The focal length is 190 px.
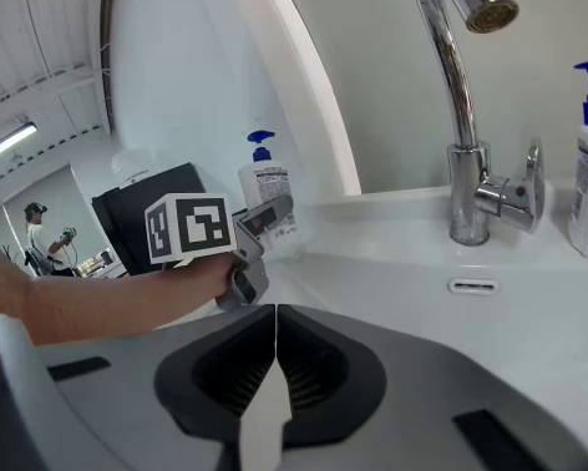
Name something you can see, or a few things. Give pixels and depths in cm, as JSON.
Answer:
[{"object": "bottle", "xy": [267, 190], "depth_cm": 27.7}]

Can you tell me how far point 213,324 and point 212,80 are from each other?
0.532m

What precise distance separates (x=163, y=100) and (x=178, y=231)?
0.809 meters

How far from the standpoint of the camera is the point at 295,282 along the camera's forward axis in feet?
0.915

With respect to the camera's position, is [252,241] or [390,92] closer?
[252,241]

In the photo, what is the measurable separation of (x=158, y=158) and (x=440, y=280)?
50.99 inches

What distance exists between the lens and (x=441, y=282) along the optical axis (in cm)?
18.0

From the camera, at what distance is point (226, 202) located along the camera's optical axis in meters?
0.187

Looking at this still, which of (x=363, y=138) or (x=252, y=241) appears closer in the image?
(x=252, y=241)

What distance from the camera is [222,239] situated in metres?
0.179

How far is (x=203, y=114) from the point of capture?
0.450 meters

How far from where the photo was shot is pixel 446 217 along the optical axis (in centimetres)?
22.0

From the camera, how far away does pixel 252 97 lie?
31.9 centimetres

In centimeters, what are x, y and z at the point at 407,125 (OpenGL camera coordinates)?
(23.5, 21.3, -31.0)

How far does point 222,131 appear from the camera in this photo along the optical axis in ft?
1.450

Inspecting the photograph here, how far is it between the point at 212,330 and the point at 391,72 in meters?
0.459

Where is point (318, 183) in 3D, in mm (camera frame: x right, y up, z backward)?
(52, 108, -384)

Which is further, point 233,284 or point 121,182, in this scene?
point 121,182
